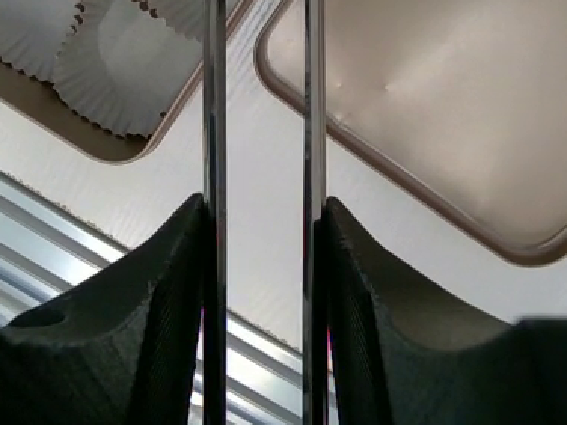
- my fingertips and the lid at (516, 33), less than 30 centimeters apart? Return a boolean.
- true
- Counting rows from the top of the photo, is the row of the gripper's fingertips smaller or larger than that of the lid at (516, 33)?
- larger
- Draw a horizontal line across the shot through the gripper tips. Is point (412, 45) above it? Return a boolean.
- true
